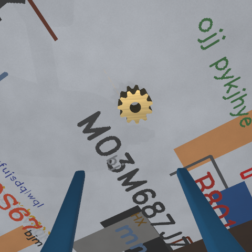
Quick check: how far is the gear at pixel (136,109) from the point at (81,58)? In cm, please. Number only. 5.7
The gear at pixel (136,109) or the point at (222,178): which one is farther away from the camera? point at (222,178)
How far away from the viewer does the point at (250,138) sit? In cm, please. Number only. 17.8
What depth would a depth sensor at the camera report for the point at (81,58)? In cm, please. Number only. 15.2
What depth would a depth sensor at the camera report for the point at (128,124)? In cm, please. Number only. 17.2
